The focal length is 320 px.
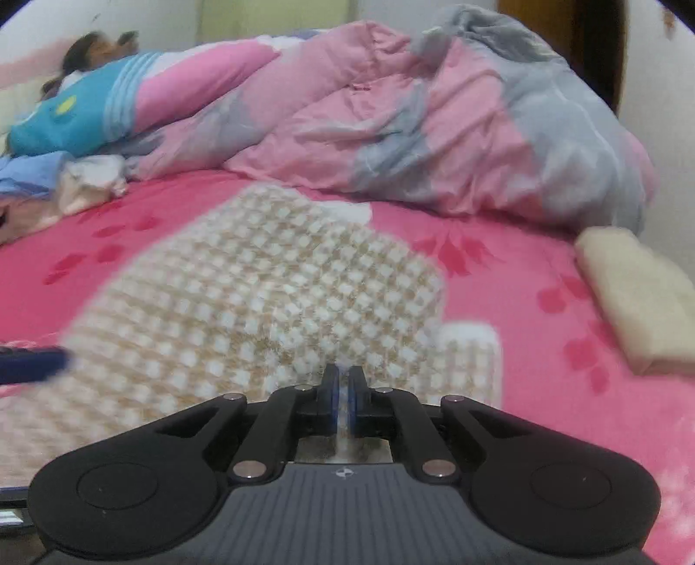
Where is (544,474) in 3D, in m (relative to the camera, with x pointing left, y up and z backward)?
(-0.040, -0.035, -0.050)

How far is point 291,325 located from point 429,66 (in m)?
0.634

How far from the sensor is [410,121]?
1.457 ft

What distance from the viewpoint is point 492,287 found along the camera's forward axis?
0.322 meters

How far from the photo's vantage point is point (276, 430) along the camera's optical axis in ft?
0.233

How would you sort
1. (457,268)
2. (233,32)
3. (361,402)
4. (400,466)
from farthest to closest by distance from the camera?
(233,32) > (457,268) > (361,402) > (400,466)

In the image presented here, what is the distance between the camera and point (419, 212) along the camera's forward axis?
1.481 feet

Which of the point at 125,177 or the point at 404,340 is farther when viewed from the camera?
the point at 125,177

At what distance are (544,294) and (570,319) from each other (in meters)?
0.045

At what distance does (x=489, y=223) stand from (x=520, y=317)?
211mm

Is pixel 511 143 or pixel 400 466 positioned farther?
pixel 511 143

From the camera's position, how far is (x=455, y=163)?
41.7 cm

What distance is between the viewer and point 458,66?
0.460 meters

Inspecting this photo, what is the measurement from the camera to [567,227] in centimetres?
42.8

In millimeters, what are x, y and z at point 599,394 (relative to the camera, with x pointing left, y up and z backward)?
(-216, -79, -206)

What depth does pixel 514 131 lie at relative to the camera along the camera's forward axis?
406mm

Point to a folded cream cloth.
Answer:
(639, 299)

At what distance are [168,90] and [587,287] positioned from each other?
831 mm

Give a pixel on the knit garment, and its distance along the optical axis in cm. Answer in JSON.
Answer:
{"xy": [260, 283], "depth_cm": 15.4}
